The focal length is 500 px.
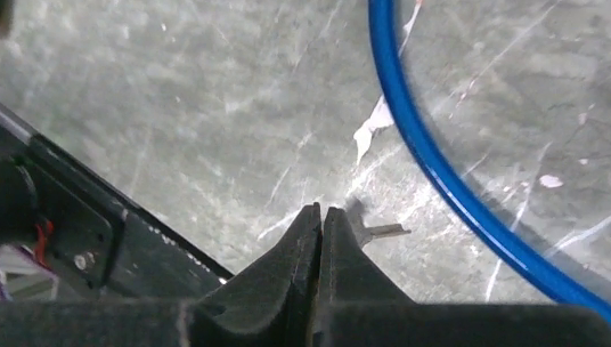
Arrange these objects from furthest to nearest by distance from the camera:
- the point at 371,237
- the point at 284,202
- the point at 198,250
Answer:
the point at 198,250 > the point at 284,202 > the point at 371,237

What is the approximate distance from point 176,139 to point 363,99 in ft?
0.431

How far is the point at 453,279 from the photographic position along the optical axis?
0.230 meters

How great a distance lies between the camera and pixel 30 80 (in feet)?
1.267

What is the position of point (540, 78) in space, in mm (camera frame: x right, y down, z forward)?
(98, -39, 196)

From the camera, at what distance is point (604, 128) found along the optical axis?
0.611ft

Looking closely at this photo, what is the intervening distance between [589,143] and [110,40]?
0.955 feet

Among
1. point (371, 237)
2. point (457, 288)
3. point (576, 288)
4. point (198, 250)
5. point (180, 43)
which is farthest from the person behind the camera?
point (198, 250)

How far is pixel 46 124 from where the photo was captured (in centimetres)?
38.4

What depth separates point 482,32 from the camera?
0.206 m

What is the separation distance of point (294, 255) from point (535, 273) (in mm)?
138

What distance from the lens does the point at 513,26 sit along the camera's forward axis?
199mm

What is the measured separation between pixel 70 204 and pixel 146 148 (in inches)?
3.20

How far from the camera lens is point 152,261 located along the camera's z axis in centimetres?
34.0

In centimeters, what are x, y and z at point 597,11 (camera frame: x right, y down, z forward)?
(11.4, -6.3, 18.1)

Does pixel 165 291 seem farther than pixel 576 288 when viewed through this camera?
Yes

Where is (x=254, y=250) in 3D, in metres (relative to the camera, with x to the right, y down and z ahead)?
(-0.029, 0.044, 0.292)

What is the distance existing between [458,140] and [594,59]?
6.4 centimetres

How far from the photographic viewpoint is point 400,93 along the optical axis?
222mm

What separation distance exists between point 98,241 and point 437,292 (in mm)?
237

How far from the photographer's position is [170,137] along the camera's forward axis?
1.036 ft

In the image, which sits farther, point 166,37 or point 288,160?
point 166,37

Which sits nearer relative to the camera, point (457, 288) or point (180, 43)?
point (457, 288)
